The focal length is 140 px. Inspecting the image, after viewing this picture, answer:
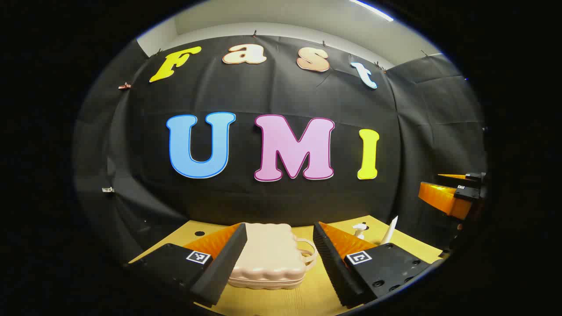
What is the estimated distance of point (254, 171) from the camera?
1.901 ft

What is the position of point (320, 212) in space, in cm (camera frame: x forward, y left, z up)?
(65.2, -20.4, -29.9)

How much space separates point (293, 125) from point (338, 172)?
1.066 feet

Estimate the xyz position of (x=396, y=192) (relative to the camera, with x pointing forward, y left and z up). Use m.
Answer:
(0.693, -0.791, -0.250)

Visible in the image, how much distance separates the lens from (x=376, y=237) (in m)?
0.471

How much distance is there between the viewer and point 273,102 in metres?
0.593

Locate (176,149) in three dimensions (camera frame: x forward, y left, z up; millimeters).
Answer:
(497, 460, 58)

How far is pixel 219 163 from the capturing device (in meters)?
0.540

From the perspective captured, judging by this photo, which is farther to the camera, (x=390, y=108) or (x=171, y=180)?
(x=390, y=108)

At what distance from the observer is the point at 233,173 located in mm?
567

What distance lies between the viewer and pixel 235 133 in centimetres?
56.4

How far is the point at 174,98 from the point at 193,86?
0.403 feet

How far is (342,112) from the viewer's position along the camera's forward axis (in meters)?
0.630

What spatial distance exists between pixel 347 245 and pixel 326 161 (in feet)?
1.828

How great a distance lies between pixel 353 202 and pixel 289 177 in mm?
412

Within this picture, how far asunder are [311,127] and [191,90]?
0.628 m

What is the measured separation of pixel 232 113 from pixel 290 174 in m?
0.398

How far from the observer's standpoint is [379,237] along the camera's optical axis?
46.4 cm

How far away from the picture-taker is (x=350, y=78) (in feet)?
2.121
